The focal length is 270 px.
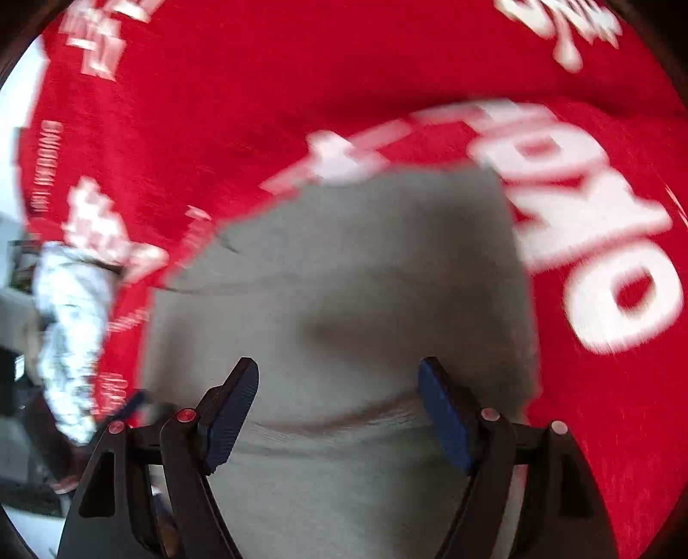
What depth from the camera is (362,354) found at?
0.488ft

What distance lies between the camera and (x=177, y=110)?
0.194 m

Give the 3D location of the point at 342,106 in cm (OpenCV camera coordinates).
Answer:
(0.5, -17.8, 20.6)

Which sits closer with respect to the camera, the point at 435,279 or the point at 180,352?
the point at 435,279

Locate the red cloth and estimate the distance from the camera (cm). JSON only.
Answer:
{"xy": [301, 86], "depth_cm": 17.9}

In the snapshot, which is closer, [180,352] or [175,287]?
[180,352]

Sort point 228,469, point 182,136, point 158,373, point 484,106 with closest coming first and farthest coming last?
point 228,469 < point 484,106 < point 182,136 < point 158,373

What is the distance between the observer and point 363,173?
0.652ft

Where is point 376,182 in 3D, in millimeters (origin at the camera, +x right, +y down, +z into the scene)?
(30, -85, 188)

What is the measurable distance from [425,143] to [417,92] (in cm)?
5.3

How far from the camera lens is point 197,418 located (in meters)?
0.074

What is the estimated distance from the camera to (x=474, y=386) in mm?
111

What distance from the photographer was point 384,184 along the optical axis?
0.184 m

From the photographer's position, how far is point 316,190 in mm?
217

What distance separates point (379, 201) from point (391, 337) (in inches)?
3.89

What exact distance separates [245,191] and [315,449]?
12.17 inches

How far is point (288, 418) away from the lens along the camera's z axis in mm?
157

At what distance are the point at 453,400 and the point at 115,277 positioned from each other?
79.8 centimetres
